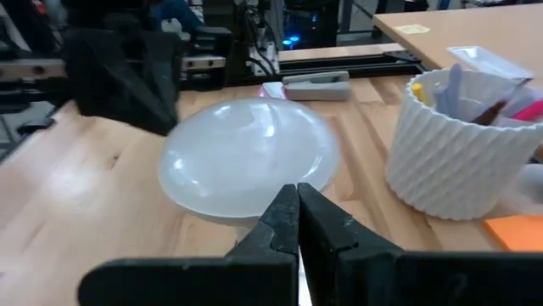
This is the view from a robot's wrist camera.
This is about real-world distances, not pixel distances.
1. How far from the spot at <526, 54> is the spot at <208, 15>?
70.4 cm
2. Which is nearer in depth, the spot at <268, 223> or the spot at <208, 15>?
the spot at <268, 223>
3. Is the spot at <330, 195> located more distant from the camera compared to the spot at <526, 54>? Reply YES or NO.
NO
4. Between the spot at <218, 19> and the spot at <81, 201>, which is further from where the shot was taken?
the spot at <218, 19>
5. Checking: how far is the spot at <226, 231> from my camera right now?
29.9 cm
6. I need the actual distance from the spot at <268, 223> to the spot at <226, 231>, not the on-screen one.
24.3 cm
